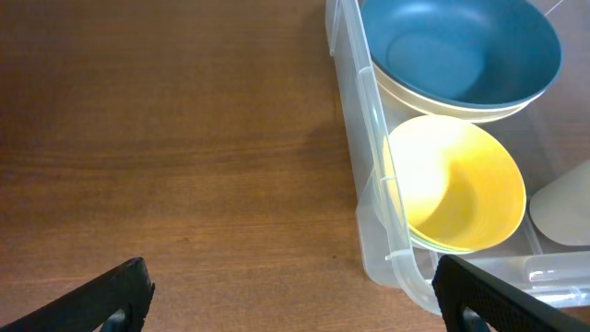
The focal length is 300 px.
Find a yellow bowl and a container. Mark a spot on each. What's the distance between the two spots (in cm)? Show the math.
Yellow bowl: at (457, 175), depth: about 30.0 cm
Container: at (560, 114), depth: about 36.4 cm
Difference in the image plane: about 17.8 cm
Depth difference = 36.4 - 30.0 = 6.4 cm
Total distance = sqrt(difference in the image plane^2 + depth difference^2) = sqrt(17.8^2 + 6.4^2) = 18.9 cm
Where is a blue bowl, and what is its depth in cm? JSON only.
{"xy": [470, 51], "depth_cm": 36.3}
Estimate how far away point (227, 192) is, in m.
0.31
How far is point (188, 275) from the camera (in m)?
0.27
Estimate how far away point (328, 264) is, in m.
0.28
